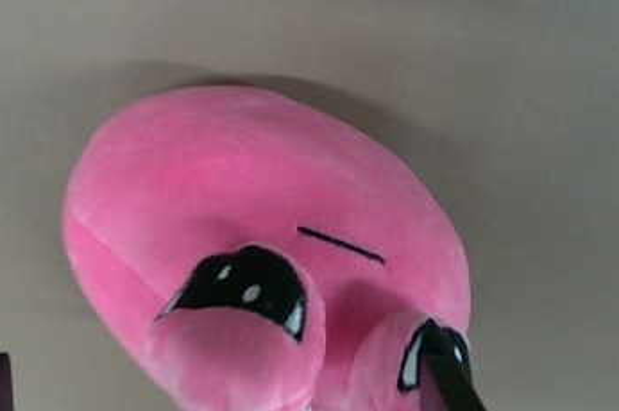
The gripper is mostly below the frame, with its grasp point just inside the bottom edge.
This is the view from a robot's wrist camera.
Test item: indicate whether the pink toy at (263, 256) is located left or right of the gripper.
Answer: right
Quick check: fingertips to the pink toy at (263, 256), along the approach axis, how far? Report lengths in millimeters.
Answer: 54
